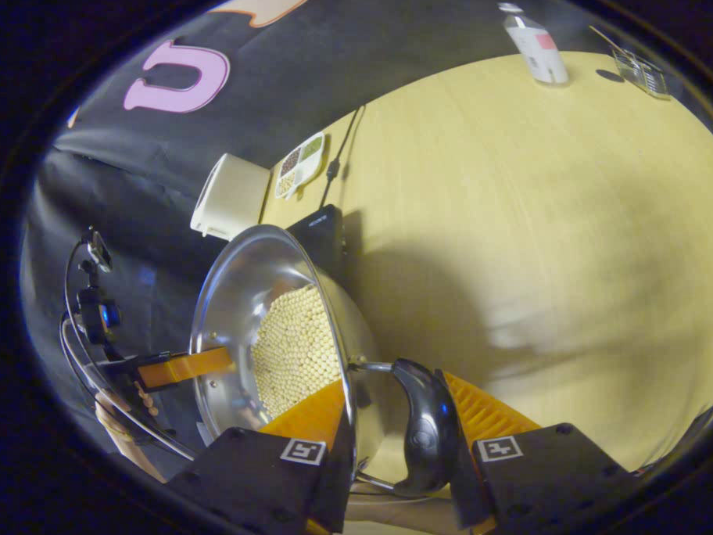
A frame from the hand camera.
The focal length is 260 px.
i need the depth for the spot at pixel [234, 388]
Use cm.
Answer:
25 centimetres
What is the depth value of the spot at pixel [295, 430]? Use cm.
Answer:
8 centimetres
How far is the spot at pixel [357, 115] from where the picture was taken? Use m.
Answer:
0.47 metres
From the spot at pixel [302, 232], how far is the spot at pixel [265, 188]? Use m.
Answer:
0.38 metres
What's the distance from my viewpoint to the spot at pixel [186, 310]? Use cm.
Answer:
70 centimetres
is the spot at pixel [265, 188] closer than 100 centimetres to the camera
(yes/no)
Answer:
yes
